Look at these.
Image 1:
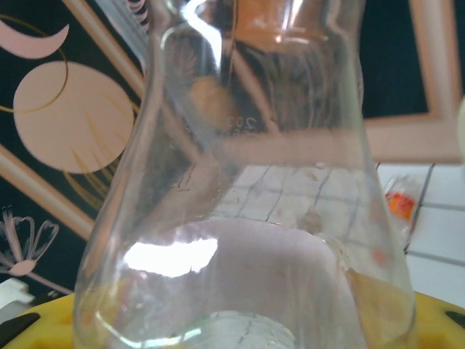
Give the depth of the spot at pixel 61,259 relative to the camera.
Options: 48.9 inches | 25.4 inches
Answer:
25.4 inches
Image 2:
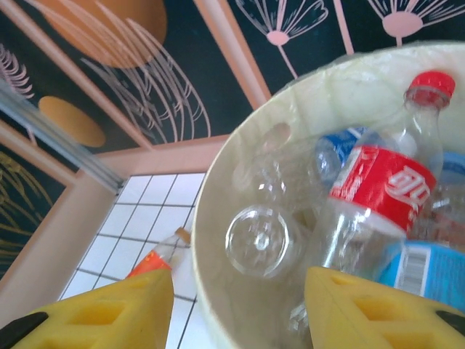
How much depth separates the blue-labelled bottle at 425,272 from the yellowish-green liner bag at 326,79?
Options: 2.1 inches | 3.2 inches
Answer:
3.2 inches
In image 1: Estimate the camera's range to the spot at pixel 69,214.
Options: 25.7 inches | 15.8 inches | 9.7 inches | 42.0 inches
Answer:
25.7 inches
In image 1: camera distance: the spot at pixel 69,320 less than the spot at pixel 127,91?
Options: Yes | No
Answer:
Yes
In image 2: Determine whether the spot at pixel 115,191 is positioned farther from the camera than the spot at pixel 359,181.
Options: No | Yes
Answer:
Yes
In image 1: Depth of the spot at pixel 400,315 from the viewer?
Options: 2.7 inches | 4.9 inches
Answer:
2.7 inches
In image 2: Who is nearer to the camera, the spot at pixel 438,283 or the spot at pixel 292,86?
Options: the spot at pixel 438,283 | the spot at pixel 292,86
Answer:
the spot at pixel 438,283
